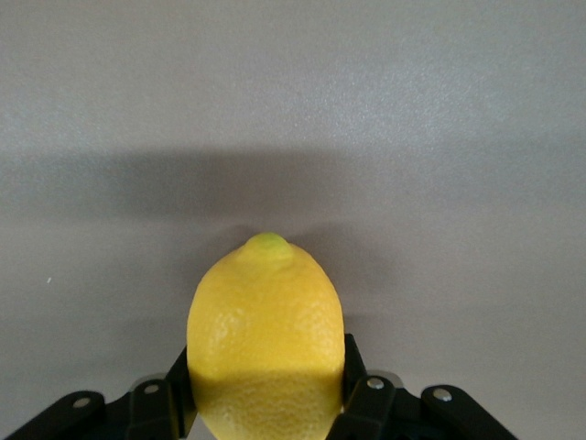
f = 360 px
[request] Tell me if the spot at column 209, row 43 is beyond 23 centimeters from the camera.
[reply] no
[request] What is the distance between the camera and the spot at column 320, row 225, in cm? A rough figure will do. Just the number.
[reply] 16
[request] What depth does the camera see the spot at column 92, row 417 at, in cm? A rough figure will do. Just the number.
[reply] 10
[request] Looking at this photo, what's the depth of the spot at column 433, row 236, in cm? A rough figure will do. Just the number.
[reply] 16
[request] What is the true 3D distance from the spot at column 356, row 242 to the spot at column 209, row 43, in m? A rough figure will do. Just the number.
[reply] 0.10
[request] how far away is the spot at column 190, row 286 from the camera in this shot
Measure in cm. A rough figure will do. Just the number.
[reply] 16
